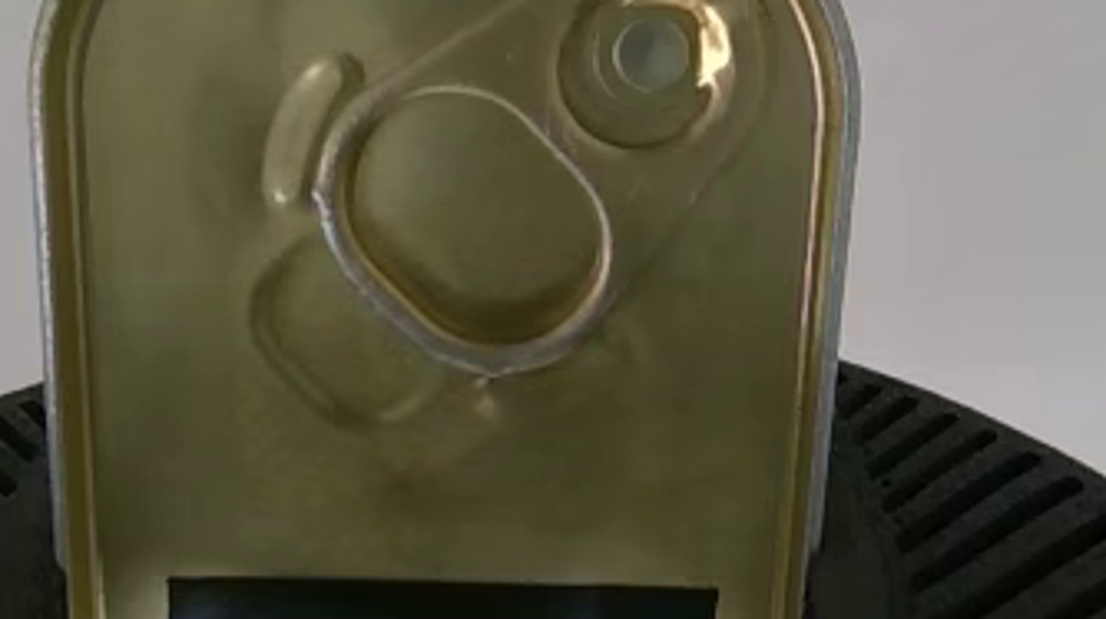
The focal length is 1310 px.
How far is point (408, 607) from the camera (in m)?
0.091
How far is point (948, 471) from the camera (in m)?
0.099
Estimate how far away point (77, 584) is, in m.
0.090
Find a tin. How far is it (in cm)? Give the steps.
Pixel: (445, 478)
Opposite edges: (57, 468), (822, 468)
Span in pixels = 822 - 57 = 765 px
Real span ≈ 5.3 cm
Depth = focal length * real span / span in pixels = 1310 * 5.3 / 765 = 9.1 cm
